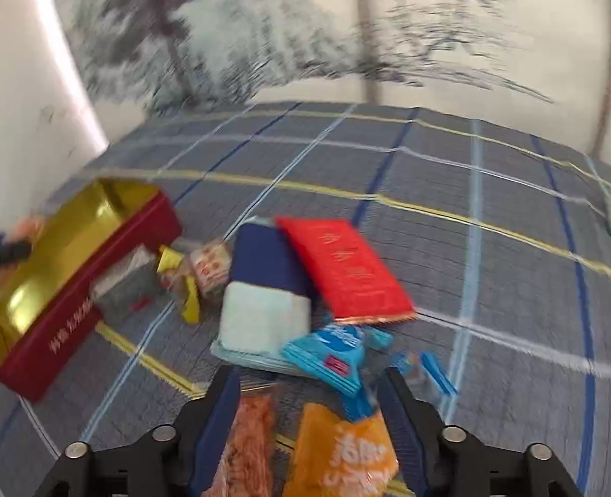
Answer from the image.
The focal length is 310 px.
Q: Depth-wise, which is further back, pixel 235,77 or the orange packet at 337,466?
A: pixel 235,77
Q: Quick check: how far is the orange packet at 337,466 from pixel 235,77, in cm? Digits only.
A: 80.3
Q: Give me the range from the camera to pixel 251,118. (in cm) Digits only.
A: 51.7
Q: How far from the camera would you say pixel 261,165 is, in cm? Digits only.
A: 37.2
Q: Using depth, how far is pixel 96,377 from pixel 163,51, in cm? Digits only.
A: 83.3
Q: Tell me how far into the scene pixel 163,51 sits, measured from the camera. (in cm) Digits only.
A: 66.7
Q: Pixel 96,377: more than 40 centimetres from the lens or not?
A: no
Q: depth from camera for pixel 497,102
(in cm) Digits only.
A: 47.9
